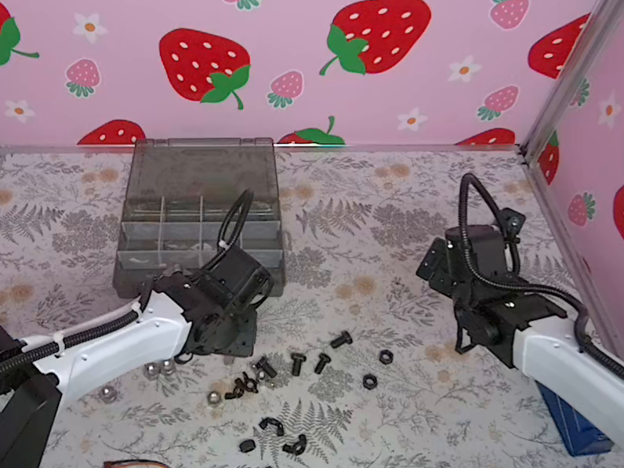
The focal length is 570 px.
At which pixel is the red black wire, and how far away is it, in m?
(107, 466), 0.830 m
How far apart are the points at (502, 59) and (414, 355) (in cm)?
60.0
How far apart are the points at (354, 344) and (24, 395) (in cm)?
63.1
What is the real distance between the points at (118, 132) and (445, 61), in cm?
68.6
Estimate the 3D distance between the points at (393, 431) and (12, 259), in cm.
72.3
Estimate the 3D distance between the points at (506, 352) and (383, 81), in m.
0.67
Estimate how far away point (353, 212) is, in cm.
113.4
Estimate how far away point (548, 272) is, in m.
1.04
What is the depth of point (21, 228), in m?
1.10
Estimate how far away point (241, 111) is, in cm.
120.4
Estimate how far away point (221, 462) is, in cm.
83.5
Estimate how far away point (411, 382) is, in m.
0.91
